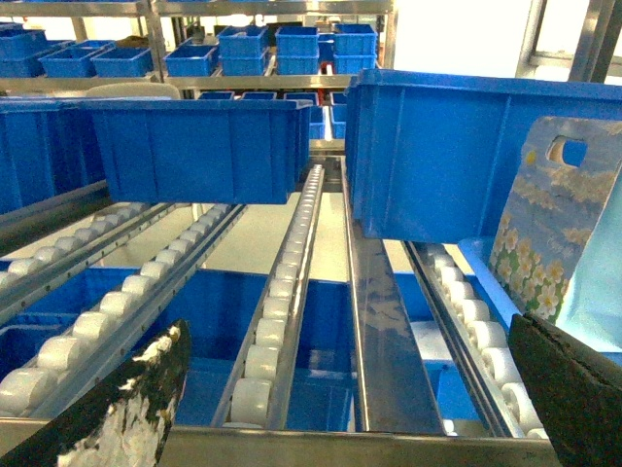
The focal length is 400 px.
to reach the large blue bin at [434, 141] do the jaws go right? (yes/no) -> yes
to reach the flower gift bag do the jaws go right? (yes/no) -> yes
How much reach is still needed along the approach axis to get level with the flower gift bag (centimetres)? -> around 18.4 cm
If the gripper moves 50 cm in the direction it points, is it still short of the large blue bin at [434, 141], or not? (yes/no) -> no
